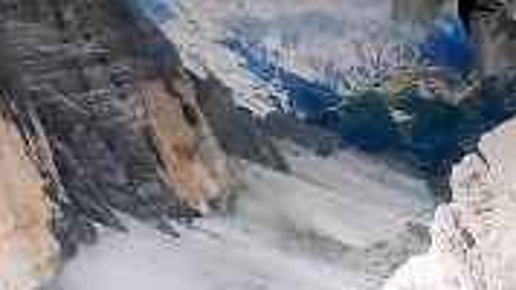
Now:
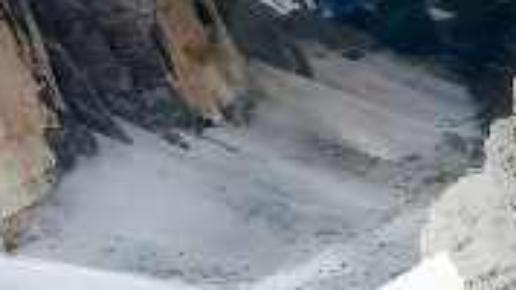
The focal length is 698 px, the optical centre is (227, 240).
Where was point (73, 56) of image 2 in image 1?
[75, 154]
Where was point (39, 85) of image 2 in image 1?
[44, 180]
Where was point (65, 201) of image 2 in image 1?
[68, 286]
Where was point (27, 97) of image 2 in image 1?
[33, 190]
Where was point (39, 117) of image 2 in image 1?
[44, 209]
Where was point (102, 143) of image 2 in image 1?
[102, 232]
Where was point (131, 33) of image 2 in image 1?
[127, 133]
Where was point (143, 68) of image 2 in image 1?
[137, 164]
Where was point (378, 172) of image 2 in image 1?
[349, 258]
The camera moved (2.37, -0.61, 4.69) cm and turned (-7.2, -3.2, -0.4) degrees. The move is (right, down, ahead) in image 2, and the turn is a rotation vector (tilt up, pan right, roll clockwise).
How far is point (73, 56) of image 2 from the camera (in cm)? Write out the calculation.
Match in image 1: (75, 154)
Lens distortion: small
With the camera's turn undone = (75, 154) rotated by (7.2, 3.2, 0.4) degrees = (113, 64)
Disparity in x = 113 - 73 = 40 px
Pixels from centre = 113 - 227 = -114 px
Depth = (focal length * move right - pixels from centre * move ahead) / disparity = (698 * 2.37 - (-114) * 4.69) / 40 = (1654.26 - (-534.66)) / 40 = 2188.92 / 40 = 54.7 cm
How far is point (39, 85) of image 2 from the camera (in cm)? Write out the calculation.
Match in image 1: (44, 180)
Lens distortion: small
With the camera's turn undone = (44, 180) rotated by (7.2, 3.2, 0.4) degrees = (83, 90)
Disparity in x = 83 - 39 = 44 px
Pixels from centre = 83 - 227 = -144 px
Depth = (focal length * move right - pixels from centre * move ahead) / disparity = (698 * 2.37 - (-144) * 4.69) / 44 = (1654.26 - (-675.36)) / 44 = 2329.62 / 44 = 52.9 cm
